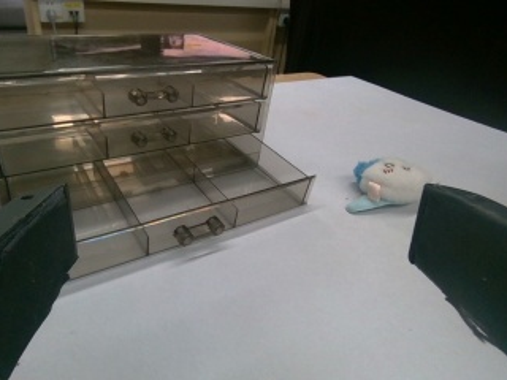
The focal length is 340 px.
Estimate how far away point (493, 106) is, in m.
0.760
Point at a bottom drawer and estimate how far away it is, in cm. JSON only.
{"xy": [157, 200], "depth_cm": 28.3}
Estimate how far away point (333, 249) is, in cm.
25.2
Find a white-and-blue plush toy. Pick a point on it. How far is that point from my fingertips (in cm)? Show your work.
Where the fingertips would meet: pixel (237, 209), depth ≈ 11.2 cm
White-and-blue plush toy: pixel (392, 179), depth ≈ 29.3 cm
Ahead = object depth - fingertip depth = 29.3 - 11.2 = 18.1 cm
Right of the fingertips ≈ 15.1 cm
Down from the fingertips ≈ -1.5 cm
Total distance = sqrt(ahead^2 + right^2 + down^2) = sqrt(18.1^2 + 15.1^2 + (-1.5)^2) = 23.6 cm
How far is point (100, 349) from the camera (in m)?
0.173
